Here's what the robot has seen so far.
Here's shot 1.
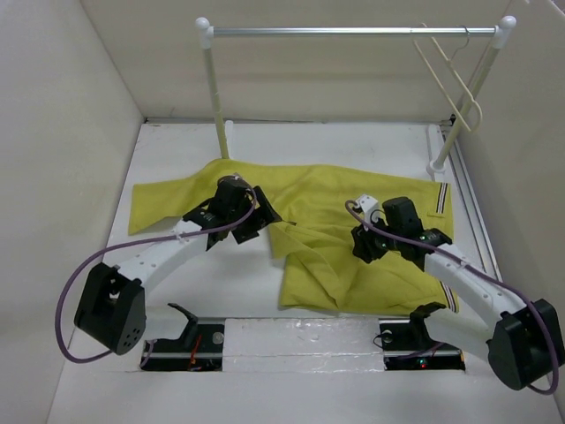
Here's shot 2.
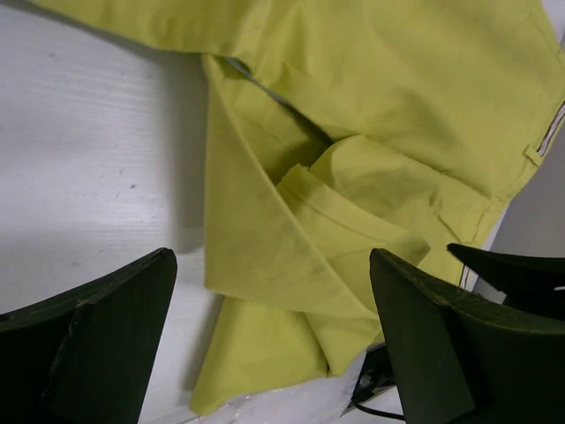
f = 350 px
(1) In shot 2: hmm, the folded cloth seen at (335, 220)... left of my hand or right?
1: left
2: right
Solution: 2
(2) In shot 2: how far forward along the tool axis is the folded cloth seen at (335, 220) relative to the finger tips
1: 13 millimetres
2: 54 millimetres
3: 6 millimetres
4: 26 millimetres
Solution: 2
